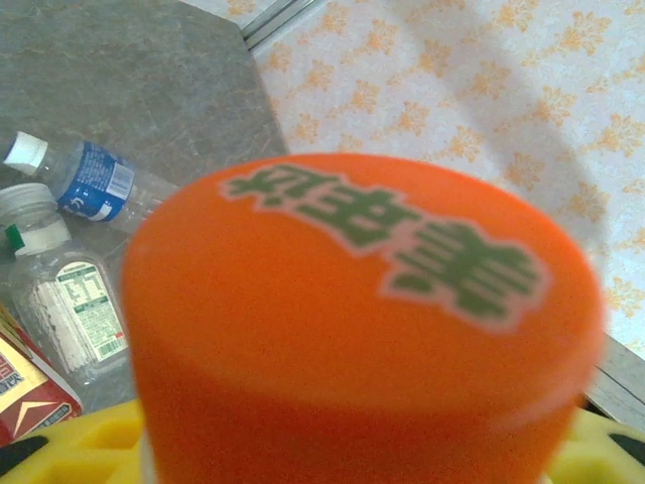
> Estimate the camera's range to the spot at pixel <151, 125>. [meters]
0.480 meters
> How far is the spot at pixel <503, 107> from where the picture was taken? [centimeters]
57.7 centimeters
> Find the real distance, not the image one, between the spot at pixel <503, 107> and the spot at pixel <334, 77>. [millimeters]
286 millimeters
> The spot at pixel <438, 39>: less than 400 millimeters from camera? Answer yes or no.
No
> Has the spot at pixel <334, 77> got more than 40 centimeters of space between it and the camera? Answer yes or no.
Yes
